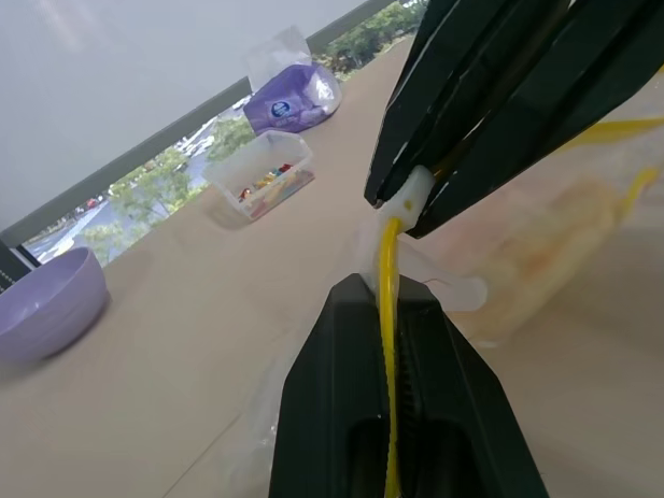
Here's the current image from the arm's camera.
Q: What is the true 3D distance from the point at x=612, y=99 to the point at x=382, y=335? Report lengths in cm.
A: 4.9
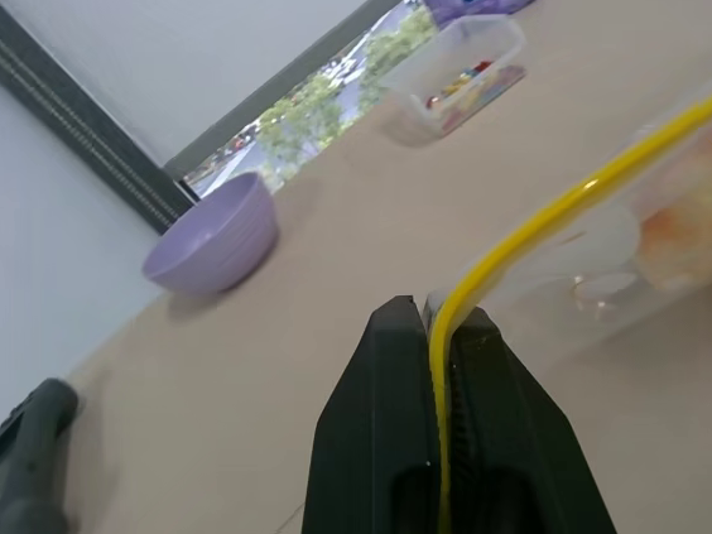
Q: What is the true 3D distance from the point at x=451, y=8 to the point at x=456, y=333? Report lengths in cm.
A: 49.3
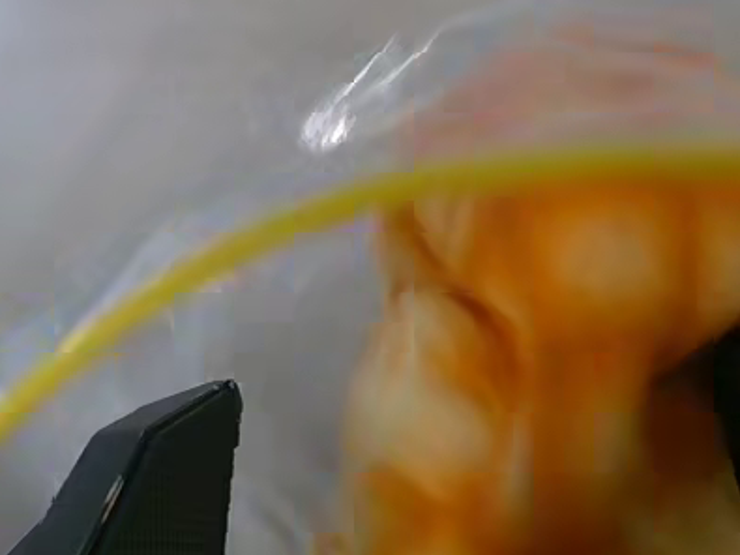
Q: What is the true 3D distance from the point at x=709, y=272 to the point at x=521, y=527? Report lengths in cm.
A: 3.6
